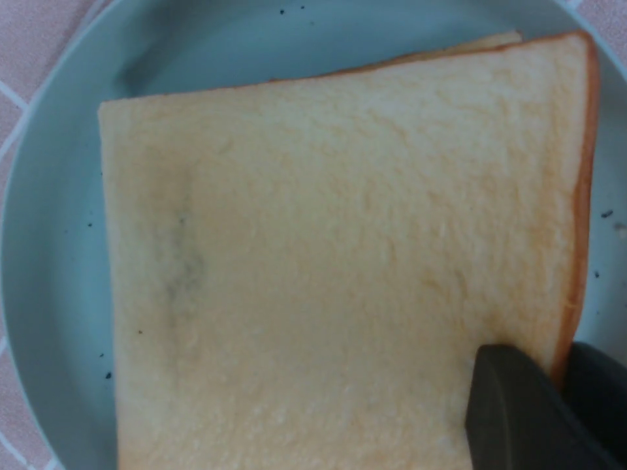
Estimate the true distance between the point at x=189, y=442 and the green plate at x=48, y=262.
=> Measured point to point, the point at x=189, y=442 and the green plate at x=48, y=262 are 3.6 in apart.
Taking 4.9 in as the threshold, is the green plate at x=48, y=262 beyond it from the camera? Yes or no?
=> Yes
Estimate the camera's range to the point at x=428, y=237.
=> The estimated depth of the point at x=428, y=237 from the camera is 5.0 in.
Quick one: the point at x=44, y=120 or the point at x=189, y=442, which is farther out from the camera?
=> Between the point at x=44, y=120 and the point at x=189, y=442, the one that lies farther from the camera is the point at x=44, y=120.
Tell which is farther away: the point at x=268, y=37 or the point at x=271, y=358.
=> Between the point at x=268, y=37 and the point at x=271, y=358, the one lying at greater depth is the point at x=268, y=37.
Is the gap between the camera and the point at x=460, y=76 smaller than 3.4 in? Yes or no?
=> No
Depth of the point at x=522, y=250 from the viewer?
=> From the viewpoint of this photo, the point at x=522, y=250 is 4.7 in away.
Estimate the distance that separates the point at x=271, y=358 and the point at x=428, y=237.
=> The segment joining the point at x=271, y=358 and the point at x=428, y=237 has a length of 1.8 in.
